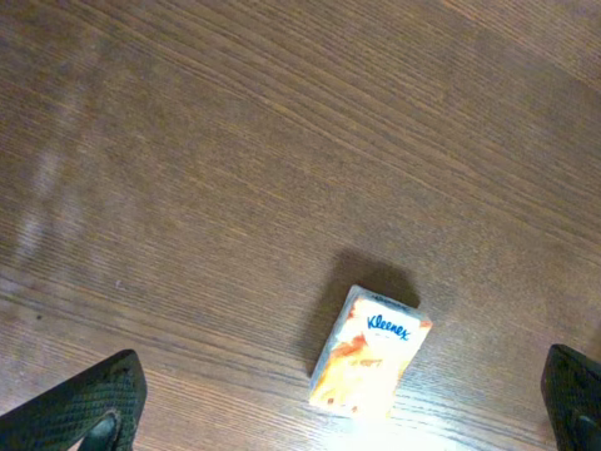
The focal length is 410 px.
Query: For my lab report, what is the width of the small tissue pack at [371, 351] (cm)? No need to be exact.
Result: It measures about 5 cm.
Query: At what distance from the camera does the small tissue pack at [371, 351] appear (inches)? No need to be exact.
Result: About 9 in from the camera.
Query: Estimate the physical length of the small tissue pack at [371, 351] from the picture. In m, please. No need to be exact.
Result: Looks like 0.07 m.
